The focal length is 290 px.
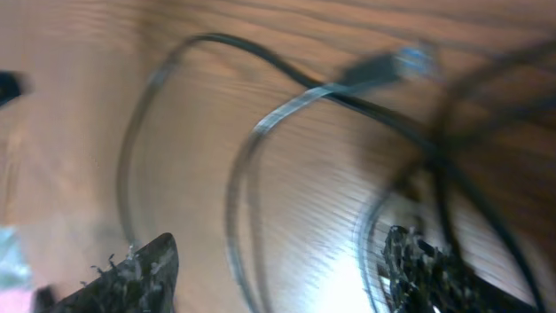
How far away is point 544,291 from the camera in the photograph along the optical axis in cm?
9.9

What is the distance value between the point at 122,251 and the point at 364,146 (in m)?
0.280

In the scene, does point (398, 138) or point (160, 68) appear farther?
point (160, 68)

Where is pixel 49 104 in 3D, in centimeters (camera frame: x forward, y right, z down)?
(48.7, -39.6, -9.1)

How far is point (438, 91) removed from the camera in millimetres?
120

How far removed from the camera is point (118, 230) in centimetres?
30.6

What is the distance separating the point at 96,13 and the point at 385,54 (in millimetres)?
391

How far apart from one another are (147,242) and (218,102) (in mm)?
155

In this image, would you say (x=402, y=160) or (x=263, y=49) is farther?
(x=263, y=49)

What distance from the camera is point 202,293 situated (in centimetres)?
21.4

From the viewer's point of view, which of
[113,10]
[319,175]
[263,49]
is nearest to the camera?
[319,175]

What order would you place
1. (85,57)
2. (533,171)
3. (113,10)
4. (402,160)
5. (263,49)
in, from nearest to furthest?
1. (533,171)
2. (402,160)
3. (263,49)
4. (113,10)
5. (85,57)

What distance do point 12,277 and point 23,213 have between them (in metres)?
0.323

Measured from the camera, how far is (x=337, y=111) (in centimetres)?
14.9

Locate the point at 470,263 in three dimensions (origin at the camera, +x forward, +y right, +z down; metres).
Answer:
(0.112, 0.075, 0.042)

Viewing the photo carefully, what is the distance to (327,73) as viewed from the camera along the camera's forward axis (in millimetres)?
153

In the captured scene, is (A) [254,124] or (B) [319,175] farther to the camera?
(A) [254,124]

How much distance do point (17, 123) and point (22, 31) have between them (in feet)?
0.662

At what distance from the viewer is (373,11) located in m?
0.138

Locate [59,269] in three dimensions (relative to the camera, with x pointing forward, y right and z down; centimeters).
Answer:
(42.8, -33.1, 17.2)

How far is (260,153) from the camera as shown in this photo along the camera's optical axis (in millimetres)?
181

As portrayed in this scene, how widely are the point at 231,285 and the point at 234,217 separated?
0.047 meters

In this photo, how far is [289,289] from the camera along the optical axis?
0.165 metres
